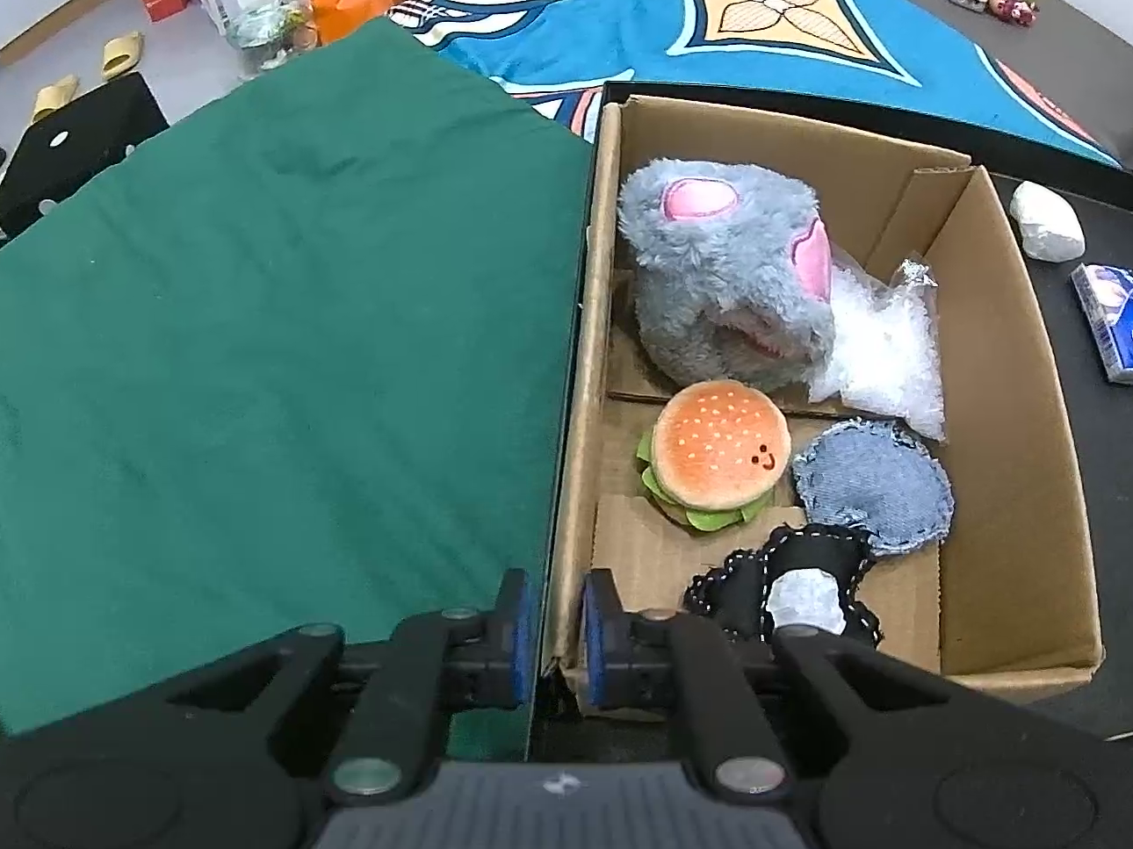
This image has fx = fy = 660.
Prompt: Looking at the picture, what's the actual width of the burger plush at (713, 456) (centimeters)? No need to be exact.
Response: It's about 5 centimeters across.

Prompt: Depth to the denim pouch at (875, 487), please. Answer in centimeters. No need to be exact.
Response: Estimated at 22 centimeters.

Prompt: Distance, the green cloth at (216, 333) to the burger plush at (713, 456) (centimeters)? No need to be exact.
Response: Roughly 26 centimeters.

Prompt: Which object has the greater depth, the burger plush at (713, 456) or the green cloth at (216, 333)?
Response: Looks like the green cloth.

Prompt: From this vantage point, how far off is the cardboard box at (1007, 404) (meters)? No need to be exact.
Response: I'd say 0.19 meters.

